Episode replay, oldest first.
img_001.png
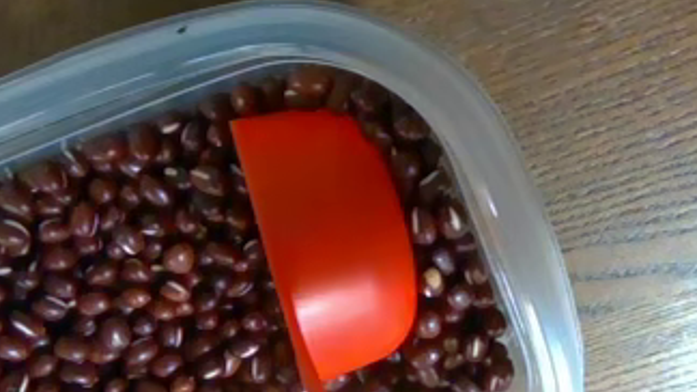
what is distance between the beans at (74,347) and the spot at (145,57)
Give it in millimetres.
75
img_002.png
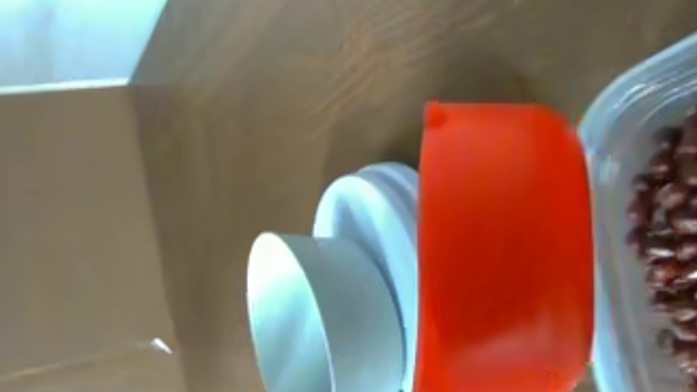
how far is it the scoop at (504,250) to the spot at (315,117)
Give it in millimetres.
424
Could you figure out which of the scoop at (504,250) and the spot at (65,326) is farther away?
spot at (65,326)
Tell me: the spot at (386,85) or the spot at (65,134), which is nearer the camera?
spot at (386,85)
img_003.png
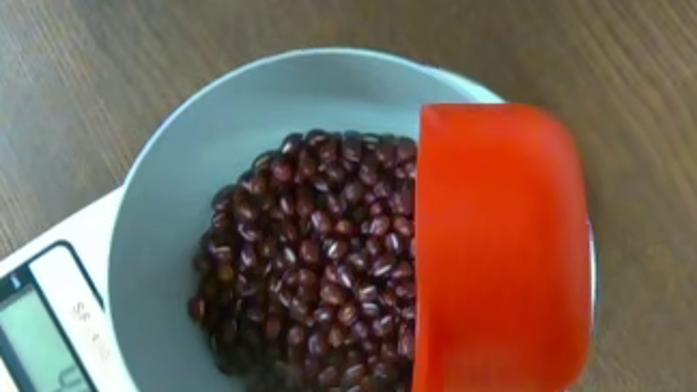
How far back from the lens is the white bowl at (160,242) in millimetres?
210
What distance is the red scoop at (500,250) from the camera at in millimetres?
101
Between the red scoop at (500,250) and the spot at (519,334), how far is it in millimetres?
12
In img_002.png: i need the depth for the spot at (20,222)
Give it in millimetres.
1082
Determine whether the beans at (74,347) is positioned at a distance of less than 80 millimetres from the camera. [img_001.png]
No.
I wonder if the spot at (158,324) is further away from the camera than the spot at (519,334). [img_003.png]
Yes.
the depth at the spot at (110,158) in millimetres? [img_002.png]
1152
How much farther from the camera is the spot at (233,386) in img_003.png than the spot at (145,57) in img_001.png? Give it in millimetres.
99
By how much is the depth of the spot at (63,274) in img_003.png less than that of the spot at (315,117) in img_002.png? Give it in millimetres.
258
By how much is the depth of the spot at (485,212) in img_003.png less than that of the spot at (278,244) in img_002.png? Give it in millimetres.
288
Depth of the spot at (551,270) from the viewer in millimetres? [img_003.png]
100
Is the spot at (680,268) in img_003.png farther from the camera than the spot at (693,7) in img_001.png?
Yes.
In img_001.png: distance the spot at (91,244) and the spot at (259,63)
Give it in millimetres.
64
